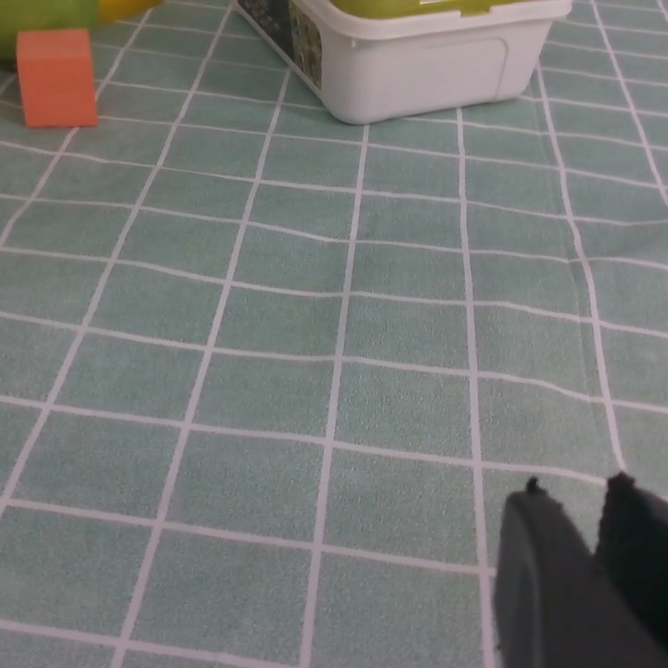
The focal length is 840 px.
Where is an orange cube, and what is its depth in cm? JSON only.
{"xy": [54, 57], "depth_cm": 40.3}
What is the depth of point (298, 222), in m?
0.371
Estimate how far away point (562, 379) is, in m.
0.305
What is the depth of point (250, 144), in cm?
42.0
